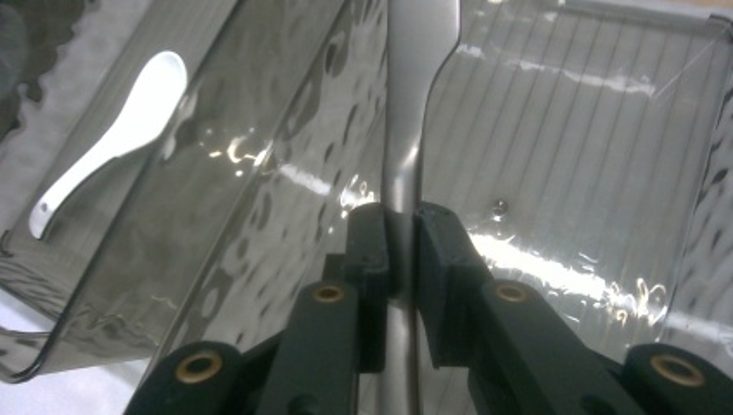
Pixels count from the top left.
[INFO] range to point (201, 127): 5.7 inches.
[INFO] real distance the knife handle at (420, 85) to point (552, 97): 5.3 inches.
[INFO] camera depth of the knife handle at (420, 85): 3.3 inches.
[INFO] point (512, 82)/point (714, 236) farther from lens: Point (512, 82).
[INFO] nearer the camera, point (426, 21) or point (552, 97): Point (426, 21).
